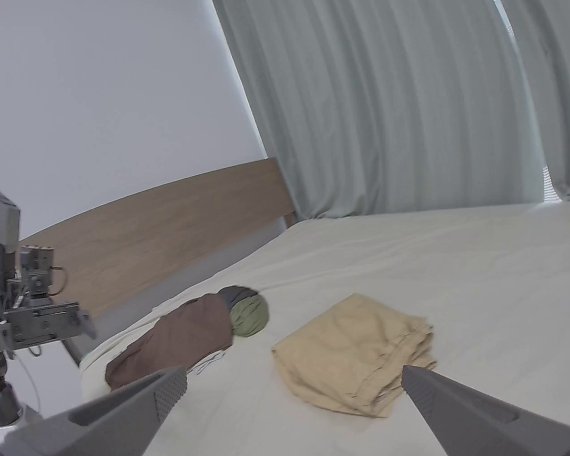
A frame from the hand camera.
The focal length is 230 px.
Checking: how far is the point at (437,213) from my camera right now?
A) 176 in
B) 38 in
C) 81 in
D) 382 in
B
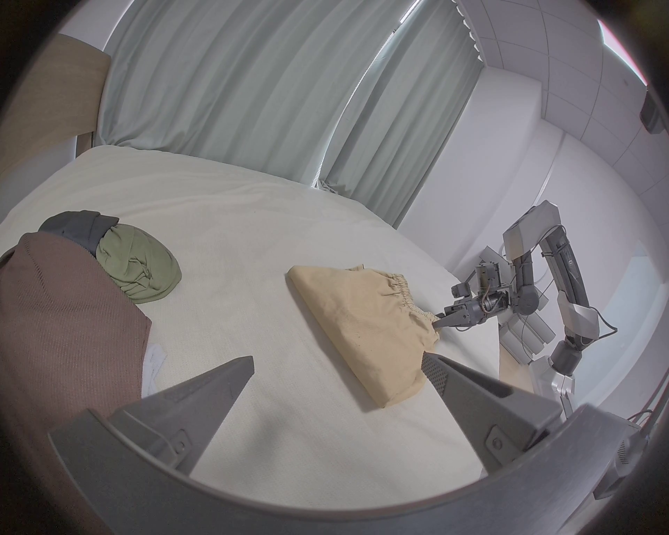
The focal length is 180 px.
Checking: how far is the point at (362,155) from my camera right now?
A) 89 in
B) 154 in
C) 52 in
C
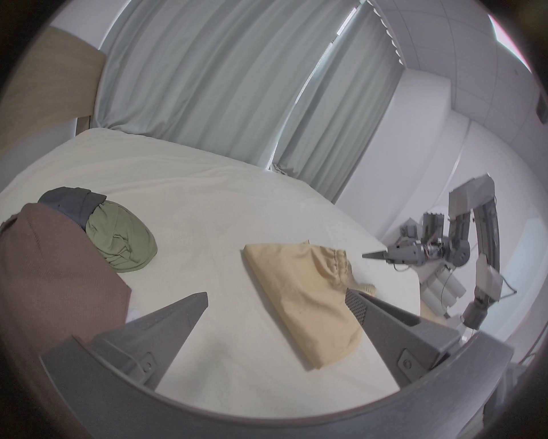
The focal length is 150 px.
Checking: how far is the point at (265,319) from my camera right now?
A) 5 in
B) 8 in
B
